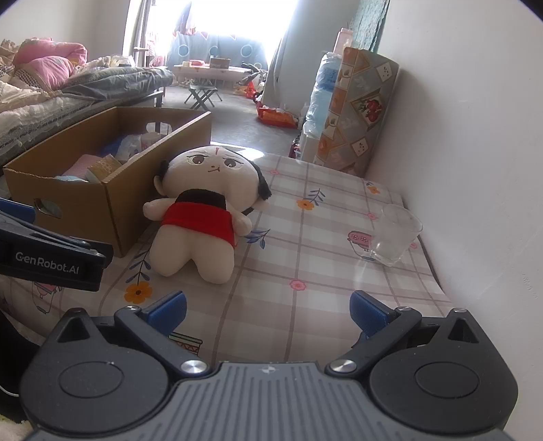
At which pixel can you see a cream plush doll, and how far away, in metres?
[205, 217], 0.282 metres

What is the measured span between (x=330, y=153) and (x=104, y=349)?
2.974ft

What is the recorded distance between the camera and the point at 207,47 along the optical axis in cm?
321.5

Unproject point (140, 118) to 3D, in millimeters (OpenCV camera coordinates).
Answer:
(-325, -257, 541)

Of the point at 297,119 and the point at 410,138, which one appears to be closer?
the point at 410,138

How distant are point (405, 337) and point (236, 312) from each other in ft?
0.680

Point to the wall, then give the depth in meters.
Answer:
(476,135), 0.332 meters

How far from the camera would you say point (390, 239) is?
358mm

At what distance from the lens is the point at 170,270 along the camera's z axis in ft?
0.876

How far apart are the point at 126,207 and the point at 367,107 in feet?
2.495

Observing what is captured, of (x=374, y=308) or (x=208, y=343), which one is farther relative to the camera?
(x=208, y=343)

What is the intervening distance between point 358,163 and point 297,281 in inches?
27.09

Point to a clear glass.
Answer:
(394, 236)

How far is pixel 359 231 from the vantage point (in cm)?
44.1

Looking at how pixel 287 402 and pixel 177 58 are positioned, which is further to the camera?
pixel 177 58

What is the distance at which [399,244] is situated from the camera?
1.166ft

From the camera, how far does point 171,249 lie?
0.270 metres

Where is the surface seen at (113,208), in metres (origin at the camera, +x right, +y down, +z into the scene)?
(-0.181, -0.016, 0.252)

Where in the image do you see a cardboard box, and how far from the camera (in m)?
(110,200), 0.245 m

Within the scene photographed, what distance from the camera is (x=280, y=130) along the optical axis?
2.225m

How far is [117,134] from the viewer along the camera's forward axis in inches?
21.88
